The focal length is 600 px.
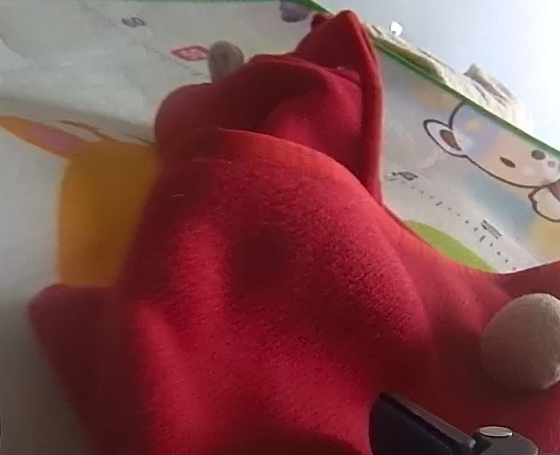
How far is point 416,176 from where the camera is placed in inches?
23.21

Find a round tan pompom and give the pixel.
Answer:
(532, 344)

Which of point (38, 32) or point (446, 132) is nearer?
point (38, 32)

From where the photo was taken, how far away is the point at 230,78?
37.7 cm

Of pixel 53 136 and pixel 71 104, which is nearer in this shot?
pixel 53 136

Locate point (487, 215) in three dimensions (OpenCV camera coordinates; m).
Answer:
(0.213, -0.013, 0.589)

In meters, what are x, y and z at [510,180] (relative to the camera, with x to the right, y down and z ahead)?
(0.277, -0.057, 0.679)

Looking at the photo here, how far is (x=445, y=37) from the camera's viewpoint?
110.5 cm

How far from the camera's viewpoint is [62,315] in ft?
0.66

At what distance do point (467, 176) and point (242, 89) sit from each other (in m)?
0.38

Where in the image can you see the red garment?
(261, 268)

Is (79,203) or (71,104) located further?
(71,104)

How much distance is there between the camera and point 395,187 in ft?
1.76

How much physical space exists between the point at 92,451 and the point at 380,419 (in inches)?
3.95

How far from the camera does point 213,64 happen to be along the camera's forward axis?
1.319 feet

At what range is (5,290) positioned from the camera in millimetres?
213

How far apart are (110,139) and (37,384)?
20.9cm

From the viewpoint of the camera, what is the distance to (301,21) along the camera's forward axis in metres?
0.82

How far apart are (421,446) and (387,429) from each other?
1.5 cm
